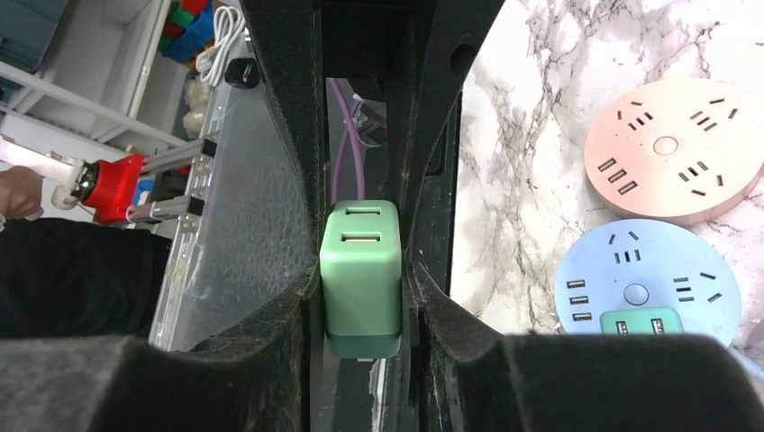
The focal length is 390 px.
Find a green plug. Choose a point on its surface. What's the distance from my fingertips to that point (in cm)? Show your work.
Where the fingertips would meet: at (366, 267), depth ≈ 14.9 cm
Green plug: at (359, 256), depth ≈ 11.8 cm
Ahead = object depth - fingertip depth = 11.8 - 14.9 = -3.1 cm
Right of the fingertips ≈ -0.1 cm
Down from the fingertips ≈ -0.7 cm
Straight-line distance = √(ahead² + right² + down²) = √((-3.1)² + (-0.1)² + (-0.7)²) = 3.2 cm
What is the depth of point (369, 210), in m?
0.14
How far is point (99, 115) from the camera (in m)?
1.70
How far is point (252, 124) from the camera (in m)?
0.69
